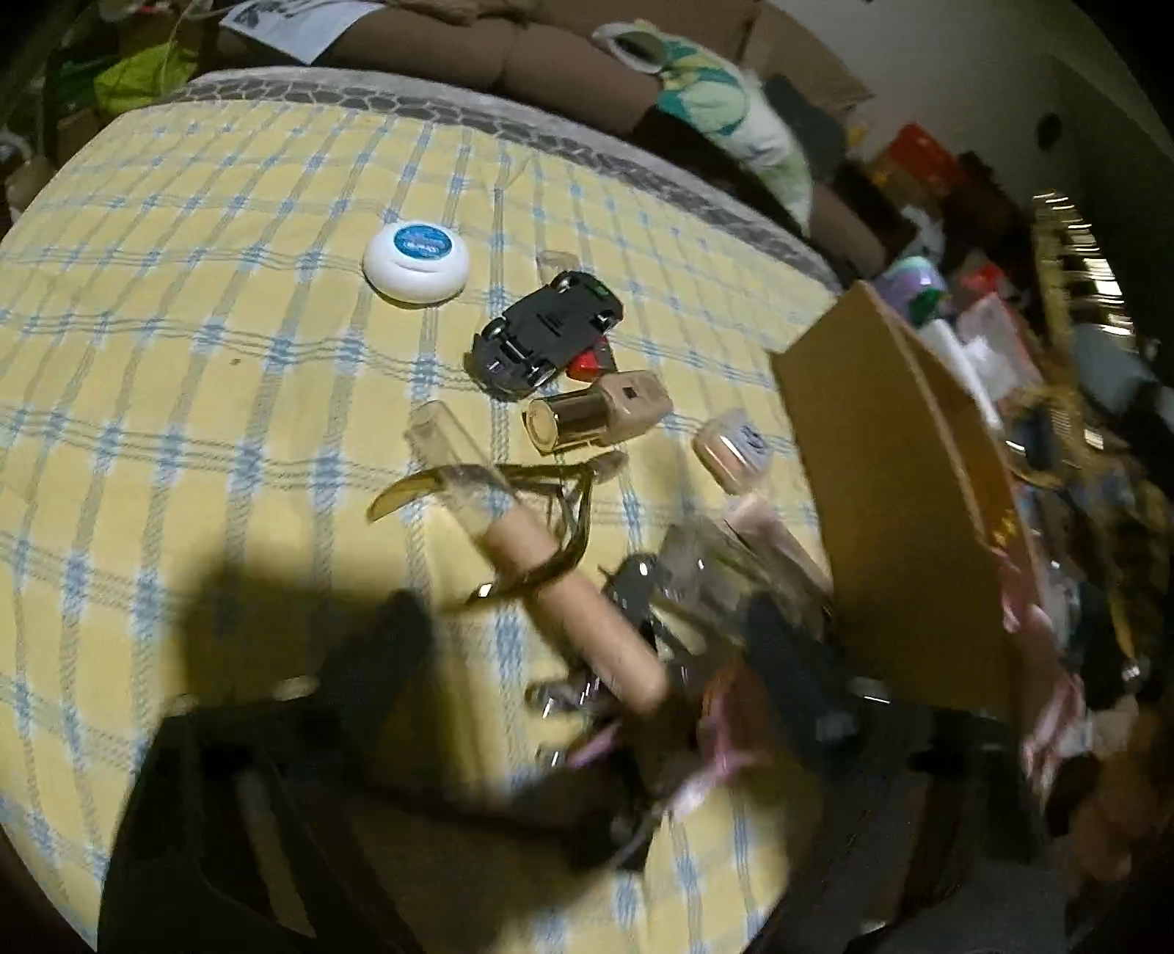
Question: To place a cup beside the overturned toy car at pixel <547, 335> on the side away from the small beige jar at pixel <734, 444>, should it go left or right of the overturned toy car at pixel <547, 335> in the image?
Answer: left

Question: If the robot pushed the small beige jar at pixel <734, 444> sideways toward the overturned toy car at pixel <547, 335>, would it push to the right or left, as seen by the camera?
Answer: left

